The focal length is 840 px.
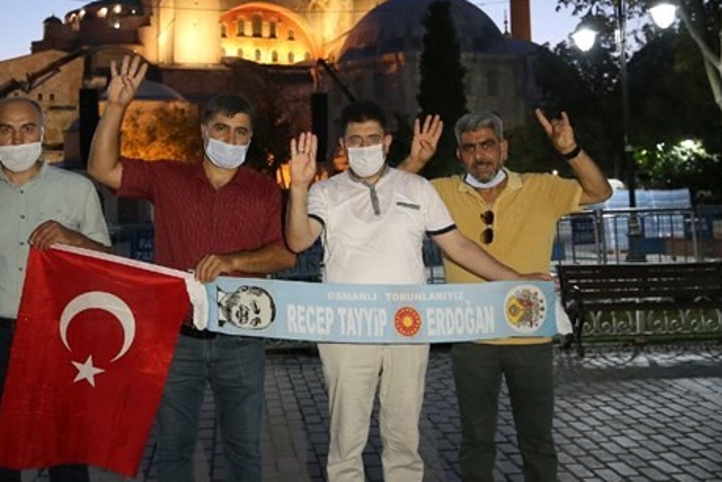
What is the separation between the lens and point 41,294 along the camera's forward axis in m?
3.92

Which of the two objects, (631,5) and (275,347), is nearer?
(275,347)

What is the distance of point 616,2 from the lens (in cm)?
2069

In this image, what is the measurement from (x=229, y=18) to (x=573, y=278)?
63.5 meters

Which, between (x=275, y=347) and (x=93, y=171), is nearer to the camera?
(x=93, y=171)

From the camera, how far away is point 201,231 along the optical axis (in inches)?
162

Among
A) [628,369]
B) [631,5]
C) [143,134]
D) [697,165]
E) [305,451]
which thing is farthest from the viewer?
[143,134]

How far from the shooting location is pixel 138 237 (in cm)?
1384

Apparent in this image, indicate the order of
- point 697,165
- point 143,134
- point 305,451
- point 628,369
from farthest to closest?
point 143,134, point 697,165, point 628,369, point 305,451

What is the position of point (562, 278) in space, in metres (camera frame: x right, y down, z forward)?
(2.30, 0.40, 9.99)

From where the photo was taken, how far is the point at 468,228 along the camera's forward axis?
4.46 meters

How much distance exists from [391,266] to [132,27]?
69302 mm

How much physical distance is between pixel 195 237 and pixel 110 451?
1063 mm

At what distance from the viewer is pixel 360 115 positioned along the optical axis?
4.10m

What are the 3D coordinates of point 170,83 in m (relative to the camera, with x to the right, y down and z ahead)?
(-14.56, -11.96, 62.48)

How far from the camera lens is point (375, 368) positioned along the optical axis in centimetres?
419

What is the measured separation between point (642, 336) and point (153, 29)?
207 feet

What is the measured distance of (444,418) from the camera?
7.29 m

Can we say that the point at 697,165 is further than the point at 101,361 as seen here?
Yes

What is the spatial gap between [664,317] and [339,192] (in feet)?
26.7

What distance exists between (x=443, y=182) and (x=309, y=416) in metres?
3.49

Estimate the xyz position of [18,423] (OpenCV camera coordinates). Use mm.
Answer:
(-1565, 820, 3867)

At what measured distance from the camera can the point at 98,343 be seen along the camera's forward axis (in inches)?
158
